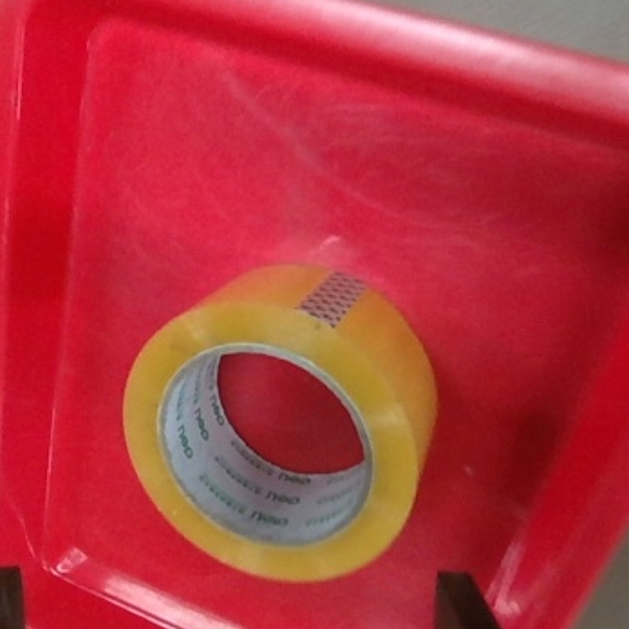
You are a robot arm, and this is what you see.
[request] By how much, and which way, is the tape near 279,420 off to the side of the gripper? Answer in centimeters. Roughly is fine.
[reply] 1 to the right
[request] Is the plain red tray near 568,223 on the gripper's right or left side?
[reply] right
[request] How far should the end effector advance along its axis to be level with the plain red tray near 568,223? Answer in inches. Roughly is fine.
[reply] 3
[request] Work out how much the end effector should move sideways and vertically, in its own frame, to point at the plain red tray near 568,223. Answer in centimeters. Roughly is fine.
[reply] 11 to the right, 9 up
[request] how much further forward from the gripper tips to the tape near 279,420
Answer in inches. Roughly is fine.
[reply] 6
